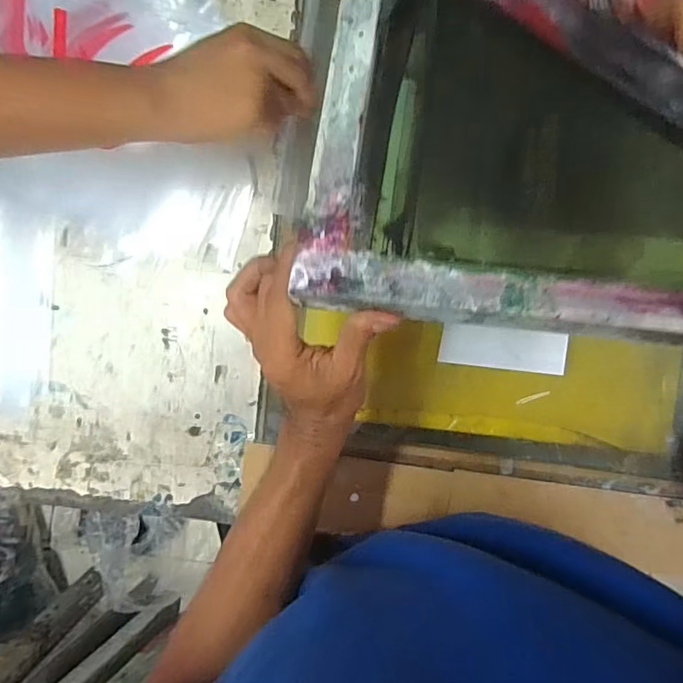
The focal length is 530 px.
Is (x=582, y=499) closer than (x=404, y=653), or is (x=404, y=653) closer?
(x=404, y=653)

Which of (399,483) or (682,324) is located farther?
(399,483)

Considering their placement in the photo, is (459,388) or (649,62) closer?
(649,62)

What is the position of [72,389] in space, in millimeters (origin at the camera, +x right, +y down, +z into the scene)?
(-257, 44, 544)

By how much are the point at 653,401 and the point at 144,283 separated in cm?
53.5

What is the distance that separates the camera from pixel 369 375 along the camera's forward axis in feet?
1.854

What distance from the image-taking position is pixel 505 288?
31.8cm

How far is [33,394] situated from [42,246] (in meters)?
0.143

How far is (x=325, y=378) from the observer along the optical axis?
0.361 metres

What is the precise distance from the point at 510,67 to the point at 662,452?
0.385 meters

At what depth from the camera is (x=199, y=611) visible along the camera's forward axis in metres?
0.380

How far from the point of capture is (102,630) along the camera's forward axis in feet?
3.939

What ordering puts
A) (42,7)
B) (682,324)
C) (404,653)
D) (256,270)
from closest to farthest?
1. (404,653)
2. (682,324)
3. (256,270)
4. (42,7)

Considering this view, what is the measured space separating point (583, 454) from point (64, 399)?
0.509 metres

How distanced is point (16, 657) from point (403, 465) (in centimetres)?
92.2

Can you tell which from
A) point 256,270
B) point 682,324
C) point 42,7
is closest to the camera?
point 682,324

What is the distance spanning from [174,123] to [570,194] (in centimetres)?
29.6

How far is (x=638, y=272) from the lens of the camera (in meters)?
0.352

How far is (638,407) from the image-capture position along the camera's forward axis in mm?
551

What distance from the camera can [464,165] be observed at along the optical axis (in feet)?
1.257

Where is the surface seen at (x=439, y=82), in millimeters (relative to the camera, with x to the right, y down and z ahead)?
(77, -201, 397)

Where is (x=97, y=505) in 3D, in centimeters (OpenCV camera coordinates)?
(-23.8, 16.0, 55.9)

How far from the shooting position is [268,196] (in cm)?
51.1
